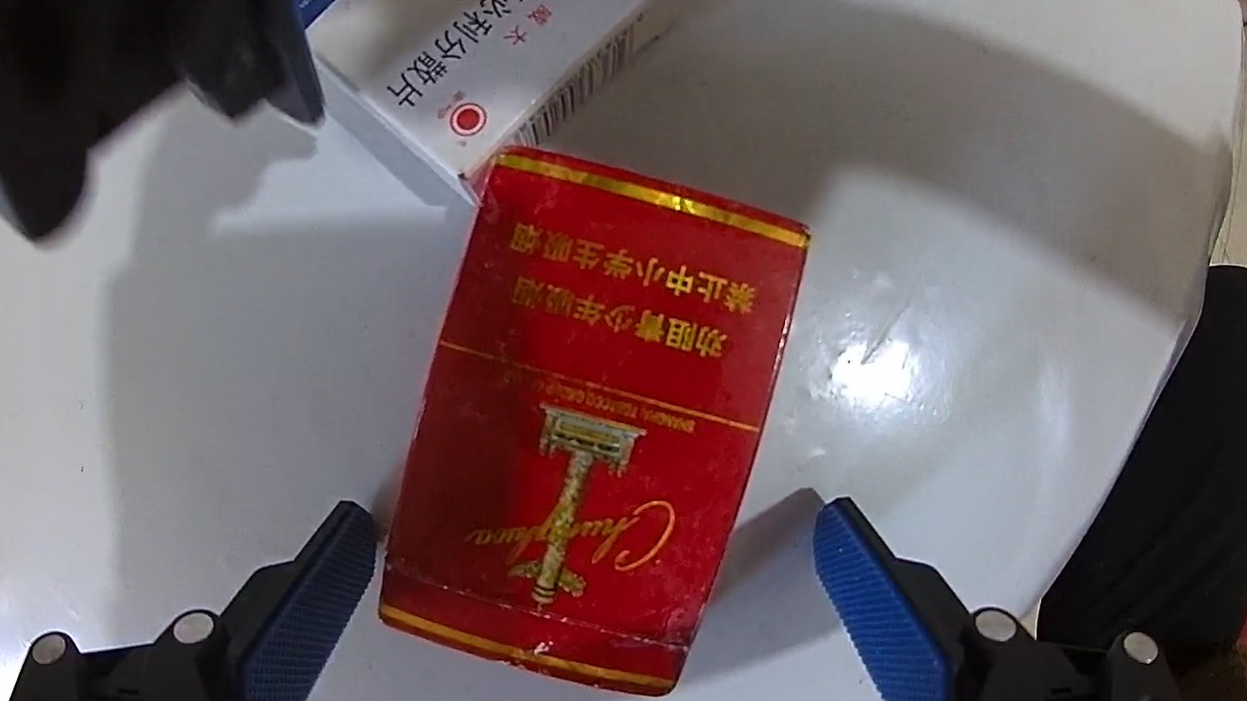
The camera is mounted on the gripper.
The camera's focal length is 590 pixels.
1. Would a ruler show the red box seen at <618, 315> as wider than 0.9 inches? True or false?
True
